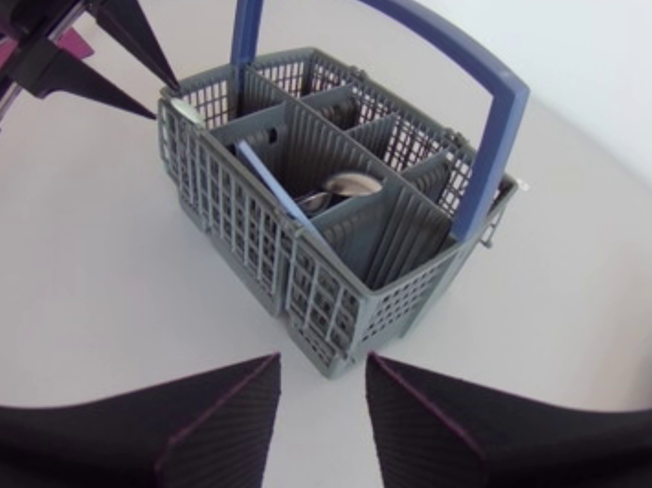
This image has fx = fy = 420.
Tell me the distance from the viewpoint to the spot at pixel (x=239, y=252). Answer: Somewhere near 287 mm.
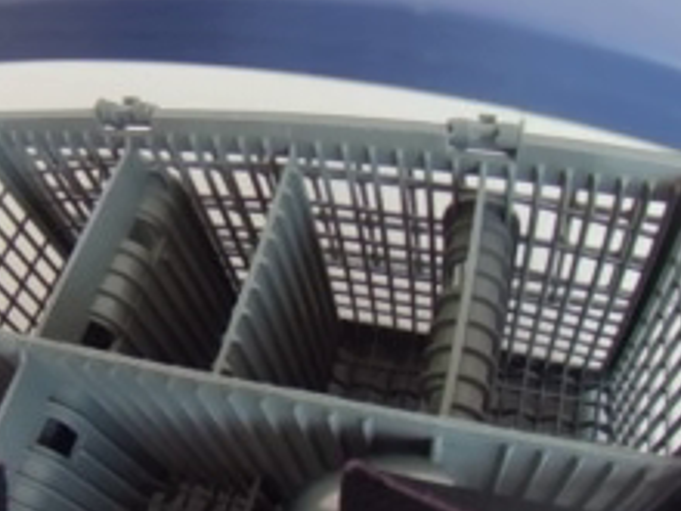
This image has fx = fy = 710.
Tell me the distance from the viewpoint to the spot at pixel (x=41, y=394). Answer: Somewhere near 170 mm.
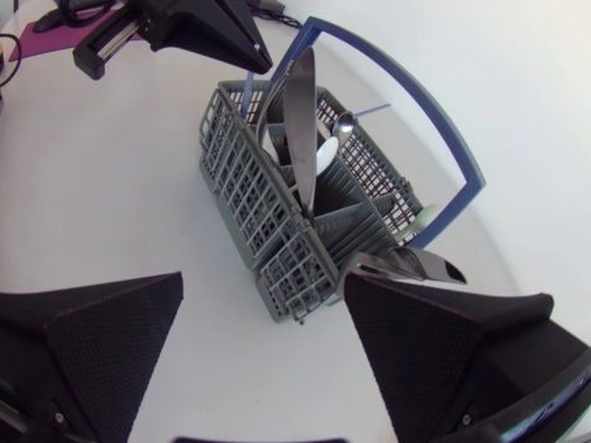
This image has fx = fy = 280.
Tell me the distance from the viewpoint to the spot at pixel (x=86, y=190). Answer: Somewhere near 238 mm.
